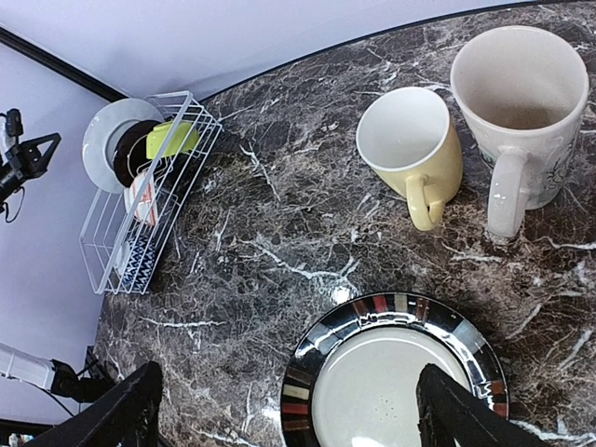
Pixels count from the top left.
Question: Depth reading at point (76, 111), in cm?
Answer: 73.0

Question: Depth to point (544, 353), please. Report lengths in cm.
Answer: 18.9

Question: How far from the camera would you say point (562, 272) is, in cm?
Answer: 19.9

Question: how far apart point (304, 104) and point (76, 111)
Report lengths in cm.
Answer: 68.9

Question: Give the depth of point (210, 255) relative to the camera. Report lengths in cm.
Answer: 50.1

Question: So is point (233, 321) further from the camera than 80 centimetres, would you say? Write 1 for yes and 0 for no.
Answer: 0

